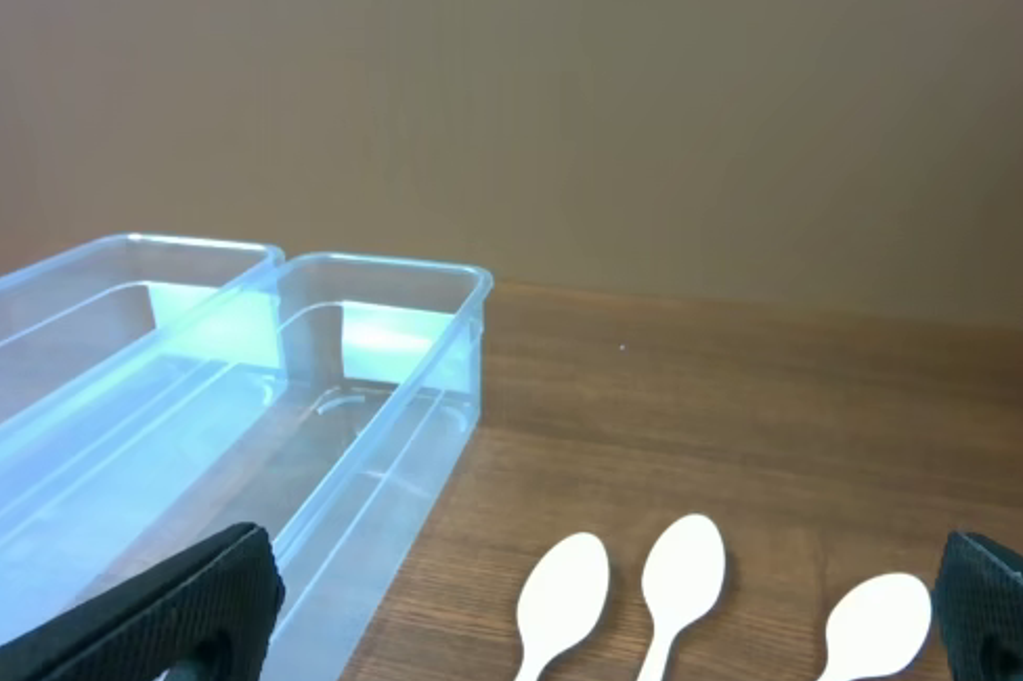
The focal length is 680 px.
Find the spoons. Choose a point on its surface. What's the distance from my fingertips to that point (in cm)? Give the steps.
Where the fingertips would meet: pixel (604, 561), depth ≈ 9.5 cm
Spoons: pixel (680, 568), depth ≈ 33.3 cm
Forward = object depth - fingertip depth = 33.3 - 9.5 = 23.8 cm
Right of the fingertips ≈ 3.7 cm
Down from the fingertips ≈ 9.1 cm
Total distance = √(forward² + right² + down²) = √(23.8² + 3.7² + 9.1²) = 25.7 cm
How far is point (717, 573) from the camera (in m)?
0.331
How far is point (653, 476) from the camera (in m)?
0.405
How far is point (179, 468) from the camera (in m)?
0.365
